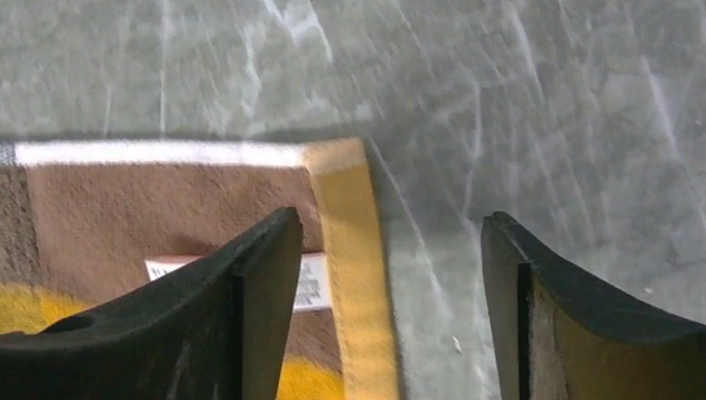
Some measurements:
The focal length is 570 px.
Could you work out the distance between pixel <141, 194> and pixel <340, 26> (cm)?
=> Roughly 8.3 cm
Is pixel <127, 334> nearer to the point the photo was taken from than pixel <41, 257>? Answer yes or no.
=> Yes
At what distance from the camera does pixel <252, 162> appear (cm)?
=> Roughly 17.0 cm
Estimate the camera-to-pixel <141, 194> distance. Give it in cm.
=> Roughly 18.3 cm
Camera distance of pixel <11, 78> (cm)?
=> Roughly 18.7 cm
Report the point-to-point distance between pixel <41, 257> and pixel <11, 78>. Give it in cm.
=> Roughly 5.9 cm
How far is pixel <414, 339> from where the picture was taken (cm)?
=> Roughly 16.9 cm
